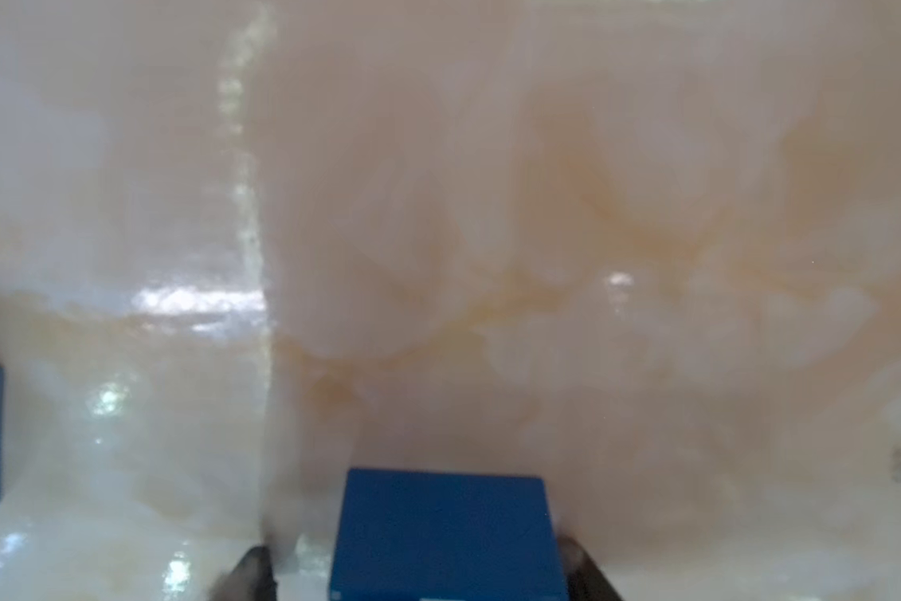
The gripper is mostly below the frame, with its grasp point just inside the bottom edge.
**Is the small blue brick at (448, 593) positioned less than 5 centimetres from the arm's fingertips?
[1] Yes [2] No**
1

